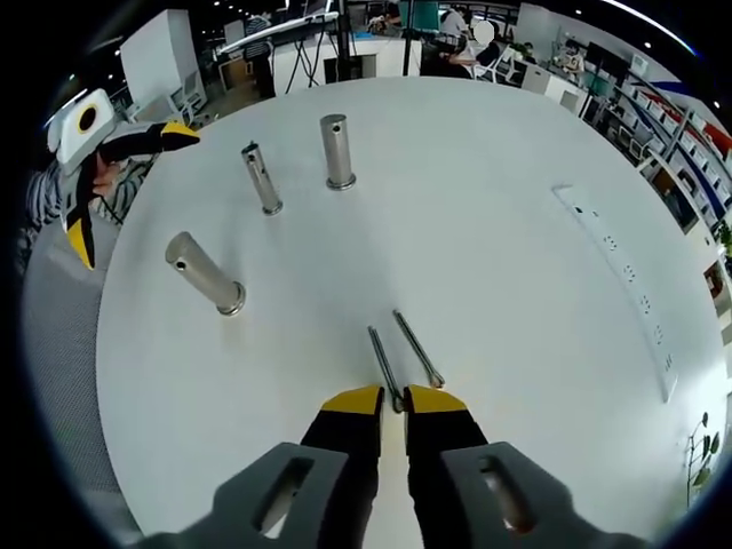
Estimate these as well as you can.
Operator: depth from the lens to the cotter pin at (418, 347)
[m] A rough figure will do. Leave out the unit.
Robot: 0.13
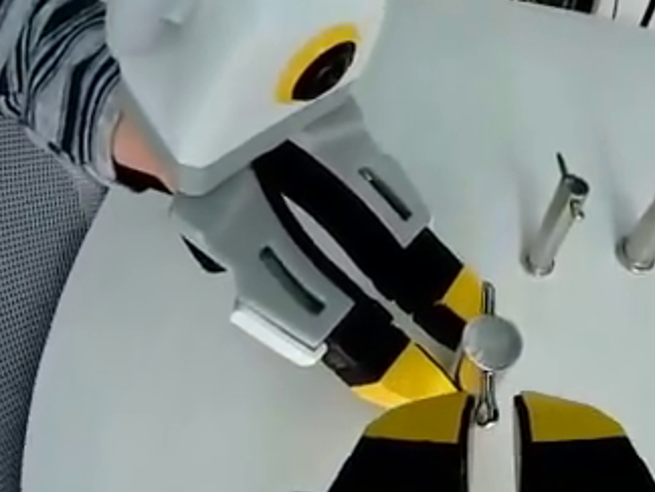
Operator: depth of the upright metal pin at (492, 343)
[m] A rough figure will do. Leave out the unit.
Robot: 0.12
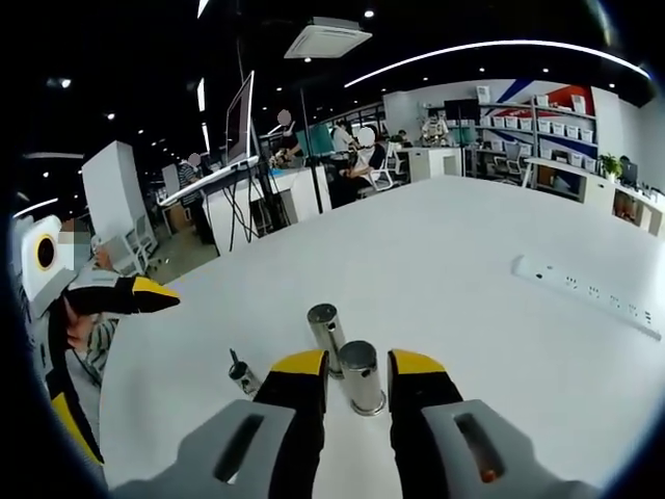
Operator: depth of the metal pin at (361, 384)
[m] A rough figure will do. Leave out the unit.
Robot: 0.10
